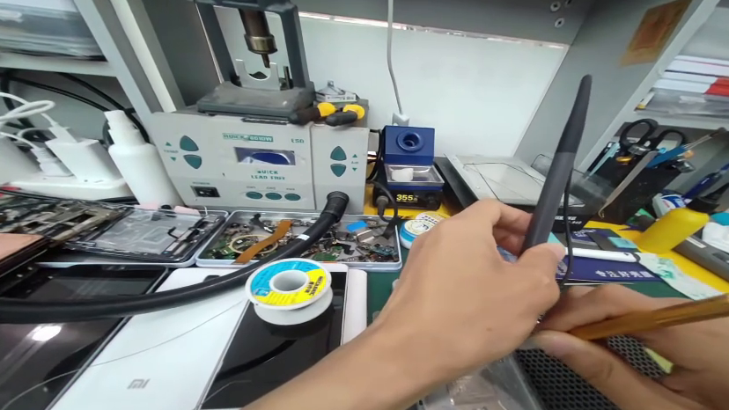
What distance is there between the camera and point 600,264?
0.271m

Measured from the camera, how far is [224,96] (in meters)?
0.283

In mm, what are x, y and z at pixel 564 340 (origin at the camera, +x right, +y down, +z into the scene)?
(92, 83, 113)

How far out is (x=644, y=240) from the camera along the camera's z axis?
313 millimetres

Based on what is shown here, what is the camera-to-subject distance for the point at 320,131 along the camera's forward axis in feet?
0.889

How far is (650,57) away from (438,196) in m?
0.291

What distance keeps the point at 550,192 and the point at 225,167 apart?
10.87 inches

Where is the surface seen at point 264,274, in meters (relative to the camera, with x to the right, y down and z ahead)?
(-0.068, 0.066, 0.198)

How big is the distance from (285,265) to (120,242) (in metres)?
0.171

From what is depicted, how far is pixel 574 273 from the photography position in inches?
10.24

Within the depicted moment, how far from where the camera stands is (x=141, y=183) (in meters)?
0.314

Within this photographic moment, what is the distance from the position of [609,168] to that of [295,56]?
0.389 metres

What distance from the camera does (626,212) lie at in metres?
0.366

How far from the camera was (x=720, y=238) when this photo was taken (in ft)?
0.995

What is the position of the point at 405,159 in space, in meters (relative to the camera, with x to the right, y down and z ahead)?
(0.058, -0.081, 0.391)

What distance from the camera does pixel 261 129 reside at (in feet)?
0.887
